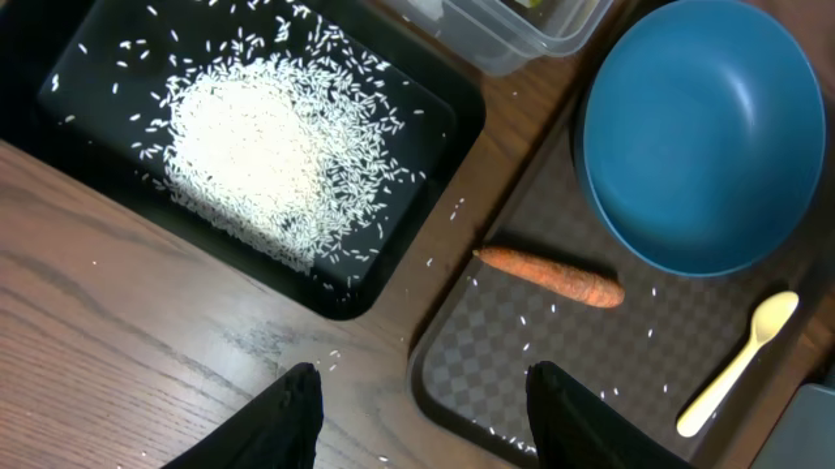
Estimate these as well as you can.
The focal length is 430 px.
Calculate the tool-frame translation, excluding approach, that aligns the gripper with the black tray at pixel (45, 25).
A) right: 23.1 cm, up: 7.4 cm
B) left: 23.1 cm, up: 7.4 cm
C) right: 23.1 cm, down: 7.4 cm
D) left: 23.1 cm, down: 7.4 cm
B)

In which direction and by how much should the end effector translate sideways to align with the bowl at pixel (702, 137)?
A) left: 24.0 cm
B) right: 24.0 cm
B)

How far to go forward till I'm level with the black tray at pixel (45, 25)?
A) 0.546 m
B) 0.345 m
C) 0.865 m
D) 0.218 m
D)

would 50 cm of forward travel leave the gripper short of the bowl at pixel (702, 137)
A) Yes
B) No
B)

